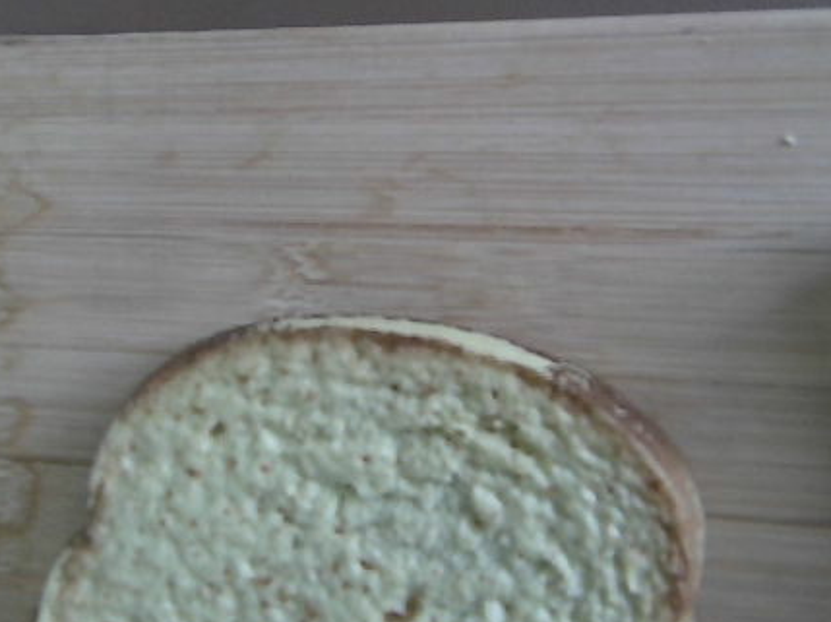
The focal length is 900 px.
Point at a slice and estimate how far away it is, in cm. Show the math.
Pixel: (401, 504)
Edge pixels: (92, 505), (698, 505)
Apparent size = 698 − 92 = 606 px
Real size ≈ 10.4 cm
Distance from the camera = focal length × real size / apparent size = 900 × 10.4 / 606 = 15.4 cm
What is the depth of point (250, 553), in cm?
15.2
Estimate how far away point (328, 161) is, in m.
0.173
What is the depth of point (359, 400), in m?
0.150
